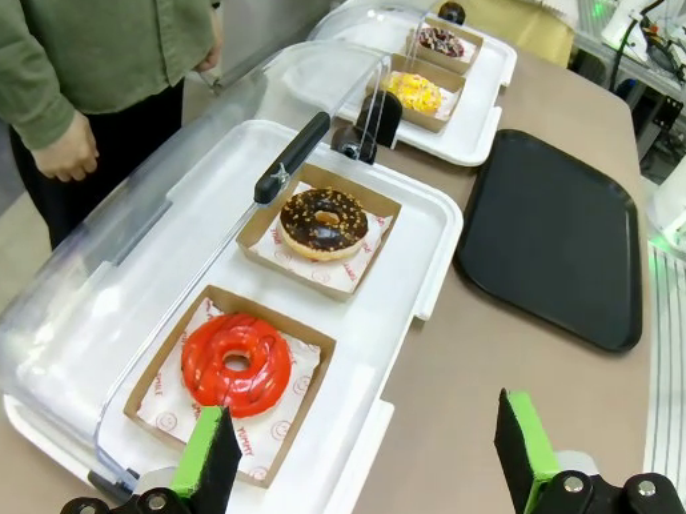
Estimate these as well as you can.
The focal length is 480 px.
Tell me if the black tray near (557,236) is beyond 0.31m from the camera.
Yes

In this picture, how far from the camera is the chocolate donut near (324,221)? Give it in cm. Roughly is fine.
52cm

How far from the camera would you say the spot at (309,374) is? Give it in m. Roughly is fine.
0.42m

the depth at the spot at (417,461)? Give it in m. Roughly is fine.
0.40m

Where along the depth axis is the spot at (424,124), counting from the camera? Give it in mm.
676mm

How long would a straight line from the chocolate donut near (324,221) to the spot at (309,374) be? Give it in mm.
174mm

